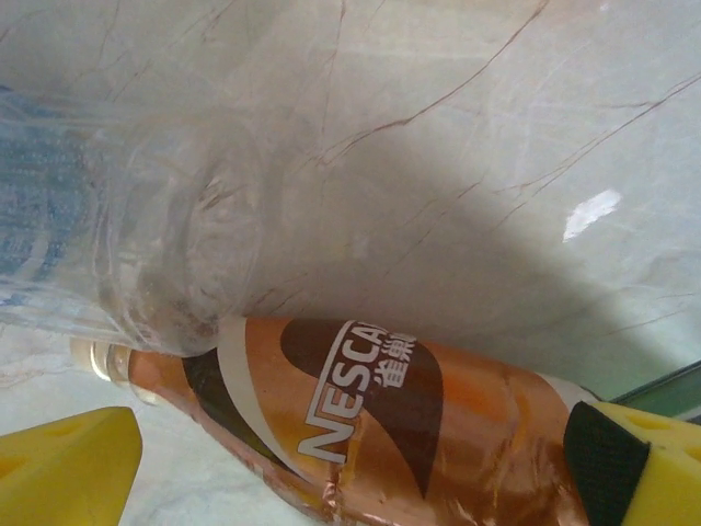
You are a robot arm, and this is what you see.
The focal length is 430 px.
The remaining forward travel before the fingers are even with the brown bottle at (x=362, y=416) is 0.8 centimetres.
